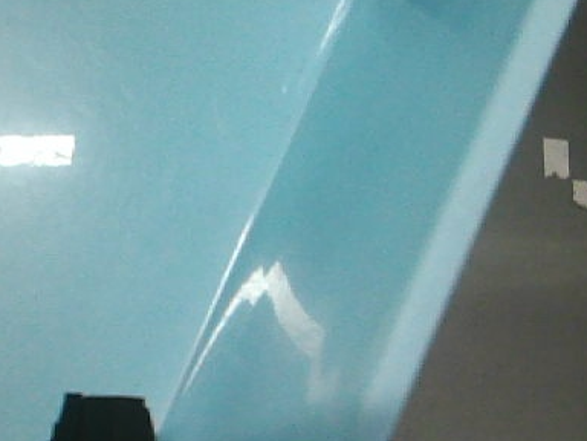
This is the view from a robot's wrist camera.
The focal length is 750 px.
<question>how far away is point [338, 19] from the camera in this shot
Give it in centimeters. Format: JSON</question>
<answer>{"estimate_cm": 19.2}</answer>
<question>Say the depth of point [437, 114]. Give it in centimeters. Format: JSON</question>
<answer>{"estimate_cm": 11.5}</answer>
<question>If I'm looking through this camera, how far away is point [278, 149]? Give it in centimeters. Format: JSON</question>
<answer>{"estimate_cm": 18.7}</answer>
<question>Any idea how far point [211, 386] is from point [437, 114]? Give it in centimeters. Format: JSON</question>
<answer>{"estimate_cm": 7.1}</answer>
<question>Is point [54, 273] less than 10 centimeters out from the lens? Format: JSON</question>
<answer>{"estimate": false}</answer>
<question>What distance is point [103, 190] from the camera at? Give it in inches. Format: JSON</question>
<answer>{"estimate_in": 7.3}</answer>
